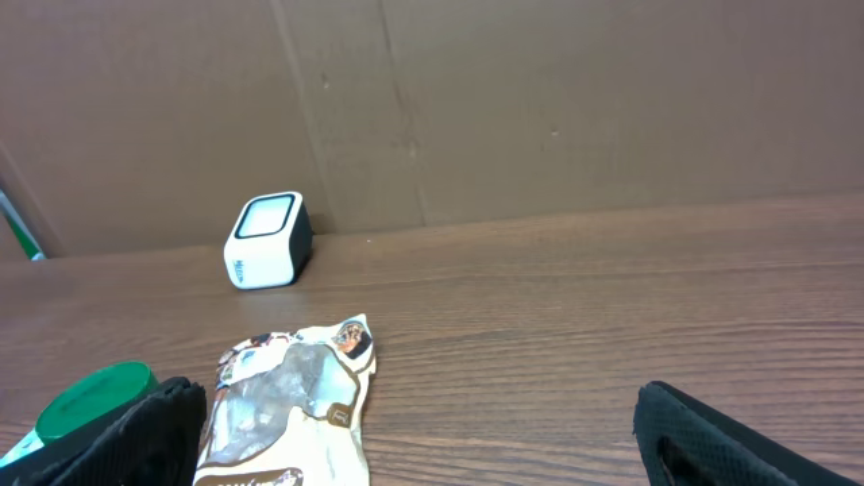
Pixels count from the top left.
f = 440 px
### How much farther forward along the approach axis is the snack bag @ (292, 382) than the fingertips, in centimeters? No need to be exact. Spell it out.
Twenty centimetres

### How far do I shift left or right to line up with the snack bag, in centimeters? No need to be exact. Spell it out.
Left eleven centimetres

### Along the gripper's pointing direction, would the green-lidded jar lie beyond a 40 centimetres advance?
No

